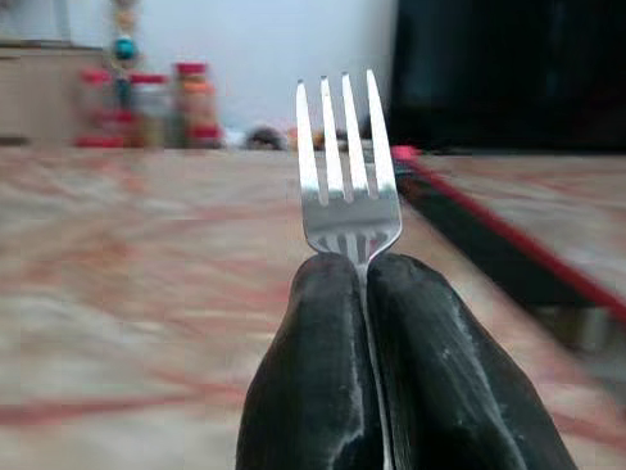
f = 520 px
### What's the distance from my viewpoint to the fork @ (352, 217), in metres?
0.120 m.

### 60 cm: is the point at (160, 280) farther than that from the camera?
No.

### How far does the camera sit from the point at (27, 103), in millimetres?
947 mm.

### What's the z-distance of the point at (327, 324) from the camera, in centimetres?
7.0 cm.

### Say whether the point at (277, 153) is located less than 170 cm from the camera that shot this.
Yes.

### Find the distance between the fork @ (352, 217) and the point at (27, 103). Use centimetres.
101.7 cm.

